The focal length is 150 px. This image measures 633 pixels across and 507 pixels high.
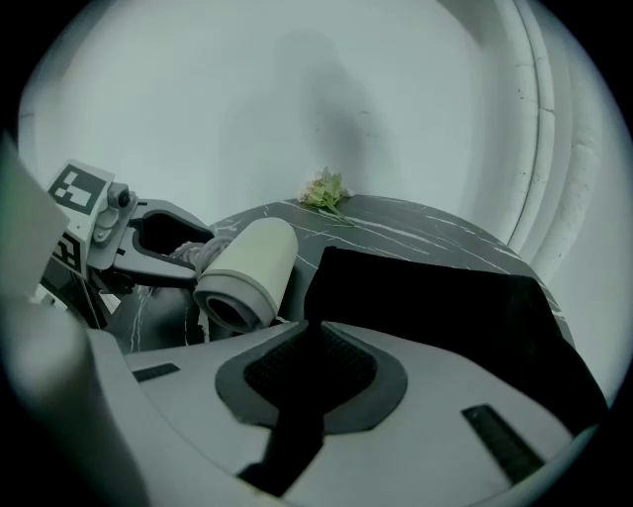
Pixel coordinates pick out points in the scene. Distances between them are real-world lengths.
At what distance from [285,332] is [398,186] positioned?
59.8cm

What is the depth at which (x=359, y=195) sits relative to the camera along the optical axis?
0.499 m

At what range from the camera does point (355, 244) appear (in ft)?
0.791

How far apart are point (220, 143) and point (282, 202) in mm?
321

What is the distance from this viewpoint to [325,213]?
1.211 feet

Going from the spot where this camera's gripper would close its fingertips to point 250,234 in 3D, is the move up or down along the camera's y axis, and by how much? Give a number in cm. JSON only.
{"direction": "up", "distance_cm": 7.0}

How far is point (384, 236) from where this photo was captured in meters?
0.255

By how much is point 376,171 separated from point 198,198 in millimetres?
700

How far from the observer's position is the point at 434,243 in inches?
8.79

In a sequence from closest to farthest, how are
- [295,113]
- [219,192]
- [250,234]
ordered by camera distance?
1. [250,234]
2. [295,113]
3. [219,192]

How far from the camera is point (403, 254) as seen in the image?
0.673 feet

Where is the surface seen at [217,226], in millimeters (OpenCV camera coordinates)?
(-285, -72, 380)

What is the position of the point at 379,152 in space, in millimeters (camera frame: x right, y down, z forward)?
(215, -338, 437)

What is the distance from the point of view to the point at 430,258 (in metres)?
0.190

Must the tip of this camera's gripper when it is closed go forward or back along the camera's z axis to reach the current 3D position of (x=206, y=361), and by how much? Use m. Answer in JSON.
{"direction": "back", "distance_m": 0.059}

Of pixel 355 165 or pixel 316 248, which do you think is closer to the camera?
pixel 316 248

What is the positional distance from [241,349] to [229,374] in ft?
0.064

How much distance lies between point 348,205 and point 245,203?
380 mm

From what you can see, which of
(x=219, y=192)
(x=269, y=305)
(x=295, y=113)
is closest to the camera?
(x=269, y=305)

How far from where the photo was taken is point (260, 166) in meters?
0.461

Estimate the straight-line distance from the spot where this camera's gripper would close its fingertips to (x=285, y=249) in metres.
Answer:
0.070

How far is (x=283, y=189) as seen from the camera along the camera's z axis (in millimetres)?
508

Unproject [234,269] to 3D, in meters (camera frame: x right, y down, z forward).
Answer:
(-0.068, 0.015, 0.114)

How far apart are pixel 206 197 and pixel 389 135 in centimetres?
71.8

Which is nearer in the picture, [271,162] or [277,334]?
[277,334]

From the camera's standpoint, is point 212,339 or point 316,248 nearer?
point 212,339

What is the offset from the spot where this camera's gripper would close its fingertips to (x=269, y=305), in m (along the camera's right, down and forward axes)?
(-0.032, -0.009, 0.009)
